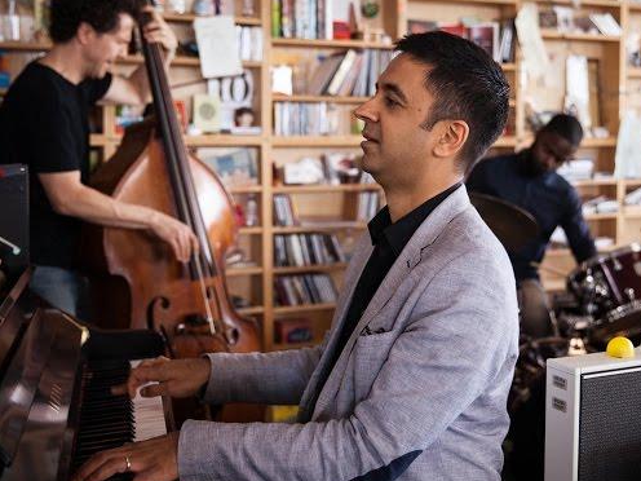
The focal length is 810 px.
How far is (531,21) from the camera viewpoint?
16.6ft

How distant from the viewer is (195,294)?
251cm

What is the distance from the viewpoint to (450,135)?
4.55ft

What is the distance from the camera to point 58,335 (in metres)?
1.66

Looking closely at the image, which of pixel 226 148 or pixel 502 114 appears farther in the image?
pixel 226 148

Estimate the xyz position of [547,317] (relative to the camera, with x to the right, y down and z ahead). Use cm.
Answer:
(97, 33, 344)

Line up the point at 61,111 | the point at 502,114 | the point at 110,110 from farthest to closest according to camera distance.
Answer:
the point at 110,110
the point at 61,111
the point at 502,114

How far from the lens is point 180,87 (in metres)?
4.49

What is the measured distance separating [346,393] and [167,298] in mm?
1295

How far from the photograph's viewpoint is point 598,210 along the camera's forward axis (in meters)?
5.36

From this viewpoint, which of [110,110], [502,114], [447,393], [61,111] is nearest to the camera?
[447,393]

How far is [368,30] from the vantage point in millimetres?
4701

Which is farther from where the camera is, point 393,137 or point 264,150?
point 264,150

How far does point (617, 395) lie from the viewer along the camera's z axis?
1.52 meters

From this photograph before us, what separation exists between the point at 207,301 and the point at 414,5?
3169 millimetres

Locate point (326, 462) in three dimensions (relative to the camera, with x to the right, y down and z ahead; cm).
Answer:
(1, 33, 119)

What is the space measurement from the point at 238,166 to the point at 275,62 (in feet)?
2.09

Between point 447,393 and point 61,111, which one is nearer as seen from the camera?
point 447,393

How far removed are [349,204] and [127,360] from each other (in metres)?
3.22

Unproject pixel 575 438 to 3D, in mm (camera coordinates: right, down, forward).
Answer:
(467, 363, 1482)

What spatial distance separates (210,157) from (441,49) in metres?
3.32

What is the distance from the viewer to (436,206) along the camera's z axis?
1.41 meters

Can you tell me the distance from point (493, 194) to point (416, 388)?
9.37 feet
